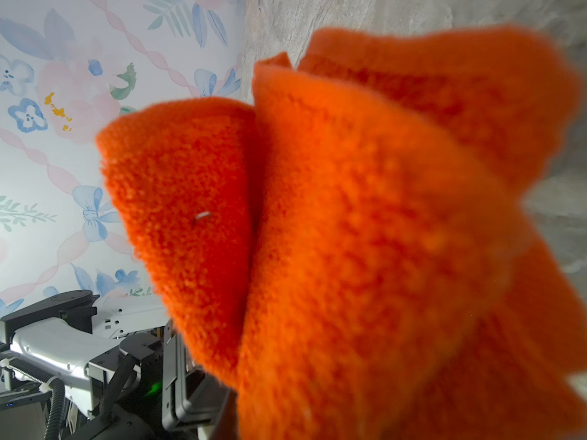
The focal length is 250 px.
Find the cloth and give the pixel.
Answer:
(352,228)

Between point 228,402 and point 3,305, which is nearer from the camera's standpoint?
point 228,402

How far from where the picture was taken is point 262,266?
0.068 m

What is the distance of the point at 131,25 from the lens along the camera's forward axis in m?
0.544

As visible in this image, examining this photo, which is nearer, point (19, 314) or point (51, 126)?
point (19, 314)

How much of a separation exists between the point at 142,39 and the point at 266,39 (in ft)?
1.017

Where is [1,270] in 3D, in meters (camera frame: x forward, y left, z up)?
(0.529, 0.710, -0.115)

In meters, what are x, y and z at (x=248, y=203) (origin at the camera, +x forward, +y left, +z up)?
(0.072, 0.014, 0.005)

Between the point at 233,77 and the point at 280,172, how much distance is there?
754mm

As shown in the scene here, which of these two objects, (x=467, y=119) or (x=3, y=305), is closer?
(x=467, y=119)

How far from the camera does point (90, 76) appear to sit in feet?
1.720

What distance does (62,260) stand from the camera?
592mm

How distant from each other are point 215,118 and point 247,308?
5.0 centimetres

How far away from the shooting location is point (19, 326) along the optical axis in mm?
286

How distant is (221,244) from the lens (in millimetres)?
68

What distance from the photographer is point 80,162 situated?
1.812ft

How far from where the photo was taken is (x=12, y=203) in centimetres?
50.2

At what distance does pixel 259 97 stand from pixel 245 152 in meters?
0.015
